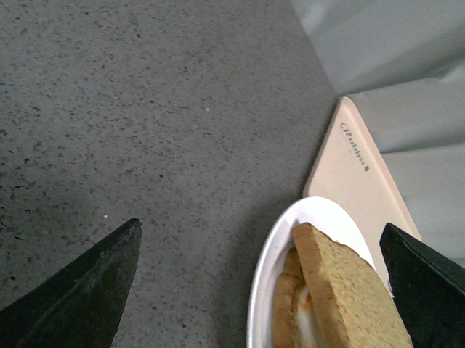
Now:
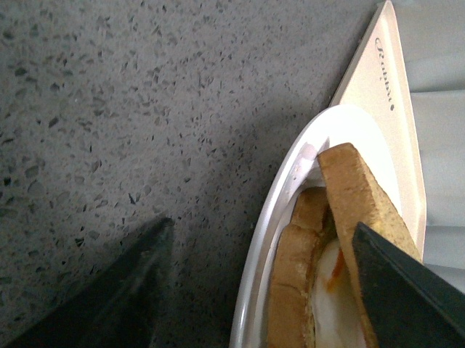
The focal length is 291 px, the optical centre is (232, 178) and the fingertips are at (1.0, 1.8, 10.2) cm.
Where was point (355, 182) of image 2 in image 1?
[310, 245]
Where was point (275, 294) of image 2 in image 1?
[275, 315]
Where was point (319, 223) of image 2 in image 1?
[298, 270]
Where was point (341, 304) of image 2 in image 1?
[312, 318]
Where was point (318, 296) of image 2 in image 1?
[299, 314]
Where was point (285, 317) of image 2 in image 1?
[281, 328]
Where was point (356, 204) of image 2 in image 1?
[311, 258]
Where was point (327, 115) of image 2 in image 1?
[296, 205]
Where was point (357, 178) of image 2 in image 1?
[311, 243]
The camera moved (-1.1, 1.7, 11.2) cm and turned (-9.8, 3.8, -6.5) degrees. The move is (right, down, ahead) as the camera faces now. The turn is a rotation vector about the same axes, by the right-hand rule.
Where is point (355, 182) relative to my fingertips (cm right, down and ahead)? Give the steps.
Same point in image 1: (310, 245)
Lens distortion: small
With the camera's turn undone = (310, 245) rotated by (9.8, -3.8, 6.5) degrees = (283, 201)
Shift in x = 283 − 355 = -72 px
Pixels from centre = 283 − 232 = 51 px
Depth = (focal length × move right − pixels from centre × move ahead) / shift = (291 × (-1.1) − 51 × 11.2) / (-72) = (-320.1 − 571.2) / (-72) = -891.3 / (-72) = 12.4 cm
Right of the camera = (x − centre x) × depth / focal length = (355 − 232) × 12.4 / 291 = 5.2 cm
Down from the camera = (y − centre y) × depth / focal length = (182 − 178) × 12.4 / 291 = 0.2 cm
Offset = (right, down, depth) − fingertips = (5.2, 0.2, 12.4) − (1.0, 1.8, 10.2) = (4.2, -1.6, 2.2) cm
Between the fingers? no
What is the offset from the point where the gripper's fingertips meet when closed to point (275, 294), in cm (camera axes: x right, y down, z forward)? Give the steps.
Same point in image 1: (275, 315)
Lens distortion: small
With the camera's turn undone = (275, 315) rotated by (9.8, -3.8, 6.5) degrees = (241, 260)
Shift in x = 241 − 275 = -34 px
Pixels from centre = 241 − 232 = 9 px
Depth = (focal length × move right − pixels from centre × move ahead) / shift = (291 × (-1.1) − 9 × 11.2) / (-34) = (-320.1 − 100.8) / (-34) = -420.9 / (-34) = 12.4 cm
Right of the camera = (x − centre x) × depth / focal length = (275 − 232) × 12.4 / 291 = 1.8 cm
Down from the camera = (y − centre y) × depth / focal length = (294 − 178) × 12.4 / 291 = 4.9 cm
Offset = (right, down, depth) − fingertips = (1.8, 4.9, 12.4) − (1.0, 1.8, 10.2) = (0.8, 3.1, 2.2) cm
Between the fingers? no
